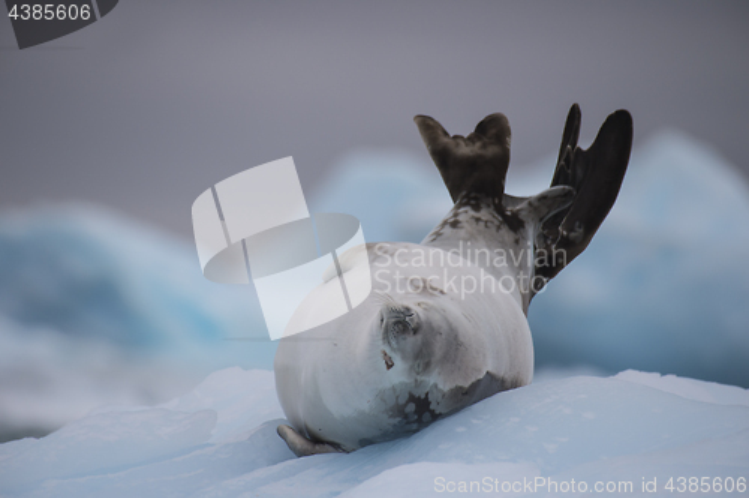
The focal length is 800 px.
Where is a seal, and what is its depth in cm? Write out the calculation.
Pixel: (448, 293)
Opposite edges: (295, 452), (622, 113)
Size in the image = √((622 - 295)² + (452 - 113)²) = 471 px
Physical size ≈ 115.0 cm
Depth = focal length × physical size / size in the image = 800 × 115.0 / 471 = 195.3 cm
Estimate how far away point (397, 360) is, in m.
1.674
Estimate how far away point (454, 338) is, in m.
1.737
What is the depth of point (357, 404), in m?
1.774
